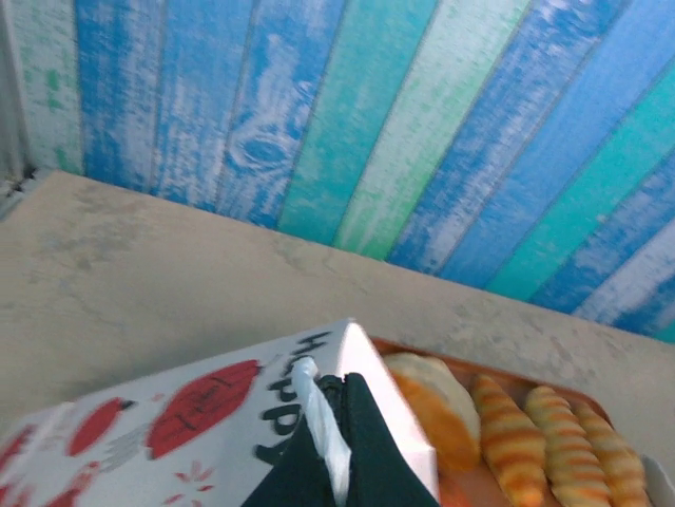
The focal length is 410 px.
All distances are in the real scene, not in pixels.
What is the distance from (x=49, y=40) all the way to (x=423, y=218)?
1.743 feet

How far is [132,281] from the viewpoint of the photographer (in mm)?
481

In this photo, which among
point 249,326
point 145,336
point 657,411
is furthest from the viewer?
point 657,411

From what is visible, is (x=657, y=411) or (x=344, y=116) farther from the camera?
(x=657, y=411)

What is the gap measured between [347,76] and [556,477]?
1.719ft

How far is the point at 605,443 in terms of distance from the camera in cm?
49.3

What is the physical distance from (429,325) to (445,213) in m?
0.171

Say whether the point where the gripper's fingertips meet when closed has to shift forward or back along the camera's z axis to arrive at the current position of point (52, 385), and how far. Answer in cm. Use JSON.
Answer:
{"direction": "forward", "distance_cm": 28.0}

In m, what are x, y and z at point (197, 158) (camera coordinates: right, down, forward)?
(-0.198, -0.133, 0.575)

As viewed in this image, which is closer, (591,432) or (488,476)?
(488,476)

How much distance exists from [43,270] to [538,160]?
632 mm

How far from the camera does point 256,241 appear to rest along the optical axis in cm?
59.9

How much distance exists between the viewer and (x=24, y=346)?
391mm

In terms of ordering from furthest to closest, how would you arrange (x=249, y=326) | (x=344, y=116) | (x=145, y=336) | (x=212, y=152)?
(x=212, y=152)
(x=344, y=116)
(x=249, y=326)
(x=145, y=336)

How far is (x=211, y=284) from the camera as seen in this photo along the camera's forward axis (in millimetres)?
517

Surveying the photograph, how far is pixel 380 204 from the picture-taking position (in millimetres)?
620

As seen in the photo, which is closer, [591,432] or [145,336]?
[145,336]

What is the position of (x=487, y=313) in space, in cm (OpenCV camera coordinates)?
(23.8, 9.5, 65.9)

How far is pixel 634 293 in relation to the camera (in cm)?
72.9

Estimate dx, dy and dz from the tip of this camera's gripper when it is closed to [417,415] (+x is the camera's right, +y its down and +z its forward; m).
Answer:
(0.080, 0.134, 0.330)

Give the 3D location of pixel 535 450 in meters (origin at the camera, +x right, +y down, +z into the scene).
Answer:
(0.215, 0.215, 0.447)

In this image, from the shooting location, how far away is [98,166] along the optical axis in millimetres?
582

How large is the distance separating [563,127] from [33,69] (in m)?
0.671

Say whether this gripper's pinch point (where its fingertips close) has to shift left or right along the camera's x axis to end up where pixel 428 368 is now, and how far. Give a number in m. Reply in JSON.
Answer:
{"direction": "right", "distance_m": 0.099}

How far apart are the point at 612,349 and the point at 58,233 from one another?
85.8cm

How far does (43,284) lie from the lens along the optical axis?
0.441 m

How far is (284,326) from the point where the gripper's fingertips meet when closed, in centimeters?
42.2
